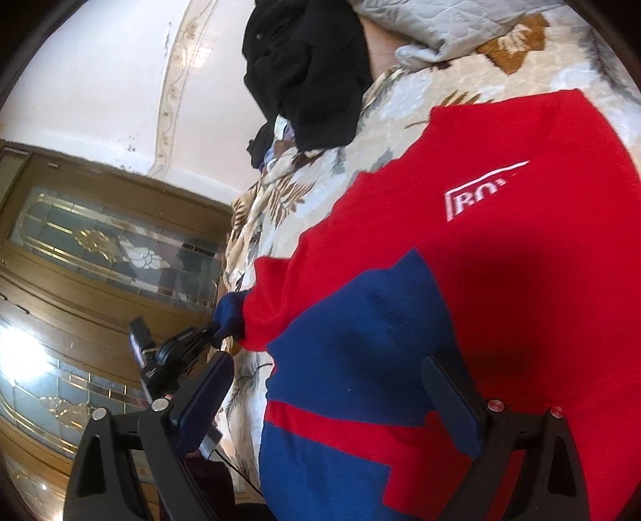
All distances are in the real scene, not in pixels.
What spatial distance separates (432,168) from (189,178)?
129.6 cm

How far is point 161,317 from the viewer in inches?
36.57

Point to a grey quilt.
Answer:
(452,28)

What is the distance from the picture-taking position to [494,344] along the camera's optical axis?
0.104 metres

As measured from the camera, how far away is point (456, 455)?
99 mm

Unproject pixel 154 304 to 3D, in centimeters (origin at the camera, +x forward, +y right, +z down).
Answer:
(91.8, -77.5, 10.0)

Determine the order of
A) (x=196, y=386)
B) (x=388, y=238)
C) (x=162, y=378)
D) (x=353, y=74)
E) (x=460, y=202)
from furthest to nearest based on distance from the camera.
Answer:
1. (x=353, y=74)
2. (x=162, y=378)
3. (x=388, y=238)
4. (x=460, y=202)
5. (x=196, y=386)

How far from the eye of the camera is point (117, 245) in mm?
843

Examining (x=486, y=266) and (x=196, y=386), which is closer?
(x=196, y=386)

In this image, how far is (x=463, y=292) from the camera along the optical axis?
0.126m

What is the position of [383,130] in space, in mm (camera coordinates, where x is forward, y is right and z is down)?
(274, 76, -200)

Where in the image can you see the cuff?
[230,312]

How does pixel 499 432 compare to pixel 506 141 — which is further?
pixel 506 141

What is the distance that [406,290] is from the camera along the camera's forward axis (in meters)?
0.148

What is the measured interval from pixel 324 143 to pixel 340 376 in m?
0.378

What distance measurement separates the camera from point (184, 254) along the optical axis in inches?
41.24

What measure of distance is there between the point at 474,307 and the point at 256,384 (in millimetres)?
329

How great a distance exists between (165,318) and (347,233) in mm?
1040

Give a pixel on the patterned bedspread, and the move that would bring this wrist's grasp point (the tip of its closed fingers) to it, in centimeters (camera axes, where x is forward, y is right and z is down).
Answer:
(401,96), offset (12.7, 10.3, -29.2)

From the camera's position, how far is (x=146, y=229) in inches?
37.09
